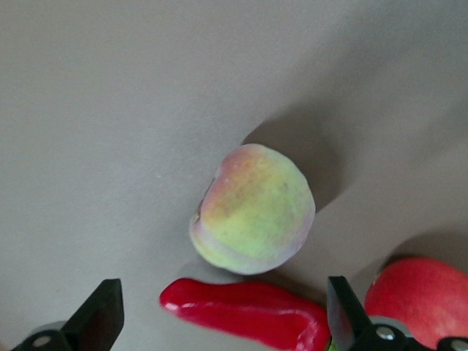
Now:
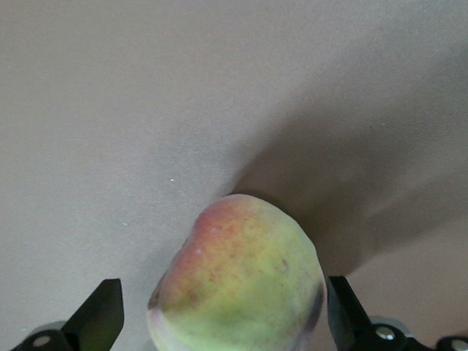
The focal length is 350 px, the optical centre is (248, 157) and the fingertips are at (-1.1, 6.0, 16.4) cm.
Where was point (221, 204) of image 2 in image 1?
[238, 150]
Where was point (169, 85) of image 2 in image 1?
[191, 65]
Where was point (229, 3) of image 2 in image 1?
[234, 1]
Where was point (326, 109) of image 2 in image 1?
[310, 78]
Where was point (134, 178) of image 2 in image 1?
[165, 140]
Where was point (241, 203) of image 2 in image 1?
[253, 149]
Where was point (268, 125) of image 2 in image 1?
[268, 92]
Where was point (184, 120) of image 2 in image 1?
[203, 92]
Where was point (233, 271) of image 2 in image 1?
[251, 190]
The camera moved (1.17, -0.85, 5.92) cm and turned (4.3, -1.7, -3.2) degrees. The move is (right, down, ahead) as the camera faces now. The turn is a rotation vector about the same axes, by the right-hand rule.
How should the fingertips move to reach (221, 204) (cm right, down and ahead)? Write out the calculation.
In image 1: (238, 150)
Lens distortion: small
Without the rotation = (238, 150) rotated by (-4.3, 1.7, 3.2) degrees = (248, 176)
Shift in y = 176 - 204 = -28 px
Pixels from centre = 176 - 157 = 19 px
Depth = (focal length * move down - pixels from centre * move ahead) / shift = (350 * (-0.85) - 19 * 5.92) / (-28) = (-297.5 - 112.48) / (-28) = -409.98 / (-28) = 14.6 cm
Right of the camera = (x - centre x) * depth / focal length = (221 - 248) * 14.6 / 350 = -1.1 cm
Down from the camera = (y - centre y) * depth / focal length = (204 - 157) * 14.6 / 350 = 2.0 cm
From the fingertips = (right, down, depth) - fingertips = (-1.1, 2.0, 14.6) - (-1.1, 6.0, 16.4) = (0.0, -4.0, -1.8) cm
Would closing now pinch that exact spot? no
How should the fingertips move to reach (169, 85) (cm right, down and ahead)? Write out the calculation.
In image 1: (191, 65)
Lens distortion: small
Without the rotation = (191, 65) rotated by (-4.3, 1.7, 3.2) degrees = (207, 90)
Shift in x = 207 - 169 = 38 px
Pixels from centre = 207 - 248 = -41 px
Depth = (focal length * move right - pixels from centre * move ahead) / shift = (350 * 1.17 - (-41) * 5.92) / 38 = (409.5 - (-242.72)) / 38 = 652.22 / 38 = 17.2 cm
Right of the camera = (x - centre x) * depth / focal length = (169 - 248) * 17.2 / 350 = -3.9 cm
Down from the camera = (y - centre y) * depth / focal length = (85 - 157) * 17.2 / 350 = -3.5 cm
From the fingertips = (right, down, depth) - fingertips = (-3.9, -3.5, 17.2) - (-1.1, 6.0, 16.4) = (-2.8, -9.5, 0.8) cm
Would closing now pinch that exact spot? no
